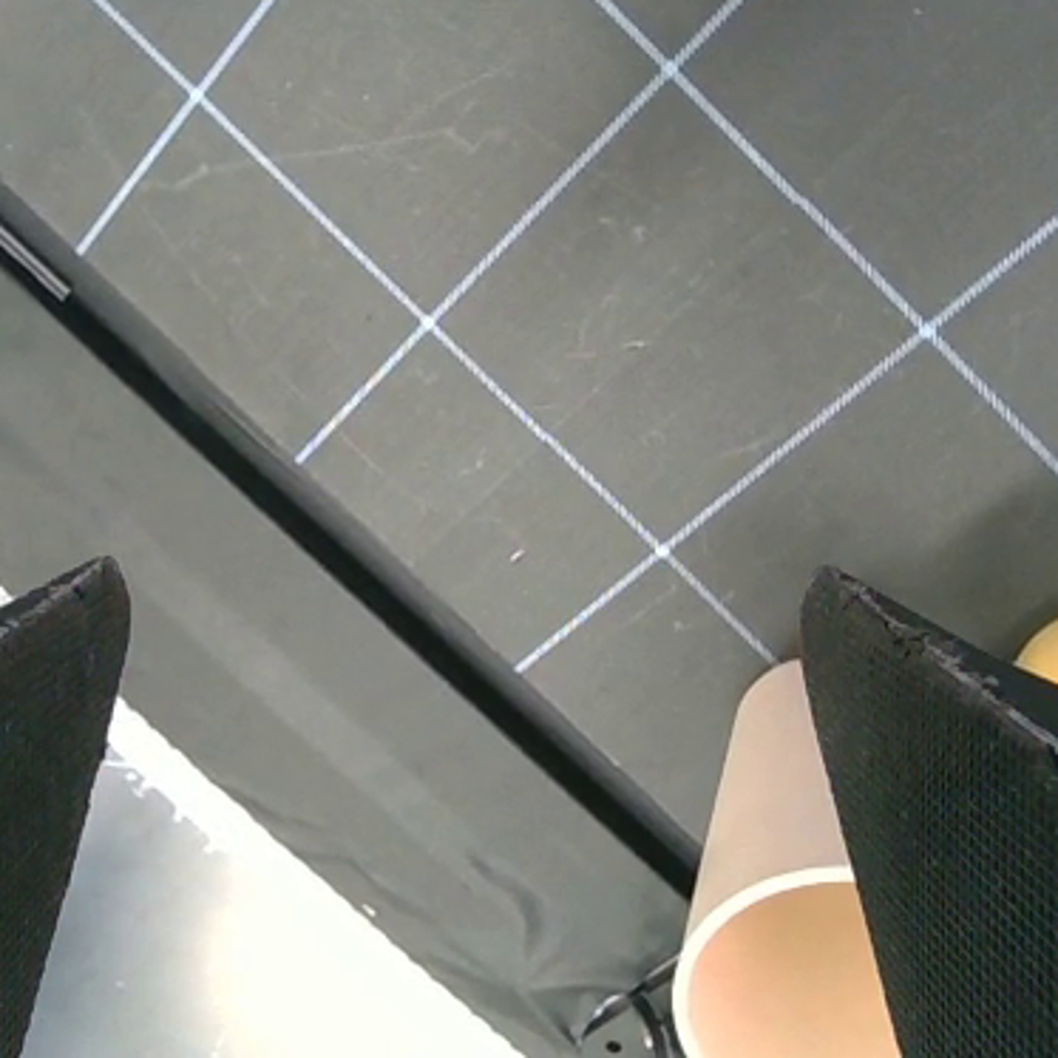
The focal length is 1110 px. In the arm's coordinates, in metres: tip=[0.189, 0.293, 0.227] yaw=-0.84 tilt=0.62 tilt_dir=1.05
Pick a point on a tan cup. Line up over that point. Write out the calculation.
Tan cup: at (781, 1019)
Spot straight below the gripper: (624, 319)
Offset right in the image ≈ 0.061 m
Offset up in the image ≈ -0.174 m
Image right, in the arm's axes = (cos(yaw), sin(yaw)) = (cos(-0.84), sin(-0.84)) = (0.667, -0.745)
Image up, in the arm's axes = (-sin(yaw), cos(yaw)) = (0.745, 0.667)
Move = offset right · image right + offset up · image up = 0.061 · (0.667, -0.745) + (-0.174) · (0.745, 0.667) = (-0.089, -0.162) m
Goal = tip + move = (0.189, 0.293) + (-0.089, -0.162) = (0.100, 0.131) m
Distance to move = √((-0.089)² + (-0.162)²) = 0.185 m
Lined up already (within 0.02 m)? 0.185 ≥ 0.02, so no
